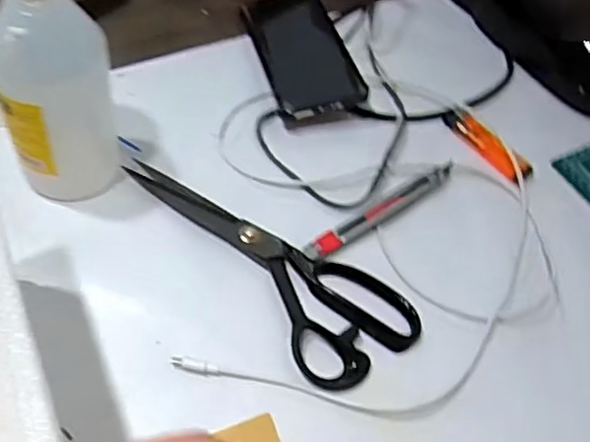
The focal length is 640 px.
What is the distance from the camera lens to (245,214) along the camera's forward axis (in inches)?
19.09

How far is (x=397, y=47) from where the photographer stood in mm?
631

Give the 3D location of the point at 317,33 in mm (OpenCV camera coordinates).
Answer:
(20, -171, 589)

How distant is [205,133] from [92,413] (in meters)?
0.247

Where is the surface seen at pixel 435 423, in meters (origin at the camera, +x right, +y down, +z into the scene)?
(0.089, 0.129, 0.410)

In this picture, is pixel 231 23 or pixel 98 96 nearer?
pixel 98 96

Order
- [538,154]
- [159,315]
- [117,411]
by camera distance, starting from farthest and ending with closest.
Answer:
[538,154]
[159,315]
[117,411]

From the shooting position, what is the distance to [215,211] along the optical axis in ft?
1.577

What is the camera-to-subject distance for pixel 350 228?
18.99 inches

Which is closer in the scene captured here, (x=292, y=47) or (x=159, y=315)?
(x=159, y=315)

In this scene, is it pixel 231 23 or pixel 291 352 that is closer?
pixel 291 352

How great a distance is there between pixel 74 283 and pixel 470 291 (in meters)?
0.280

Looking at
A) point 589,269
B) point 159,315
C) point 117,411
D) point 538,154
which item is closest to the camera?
point 117,411

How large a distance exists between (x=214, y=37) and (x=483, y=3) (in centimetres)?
27.4

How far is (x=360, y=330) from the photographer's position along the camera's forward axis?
1.446 ft

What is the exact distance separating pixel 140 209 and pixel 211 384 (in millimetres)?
149

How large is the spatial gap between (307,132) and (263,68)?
77 mm

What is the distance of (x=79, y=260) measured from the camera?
0.443 metres

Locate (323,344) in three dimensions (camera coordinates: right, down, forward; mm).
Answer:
(19, 82, 425)

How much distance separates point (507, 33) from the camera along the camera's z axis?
2.149 feet

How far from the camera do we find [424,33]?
0.642 metres

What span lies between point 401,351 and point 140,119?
27.9 centimetres

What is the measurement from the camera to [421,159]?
536 mm
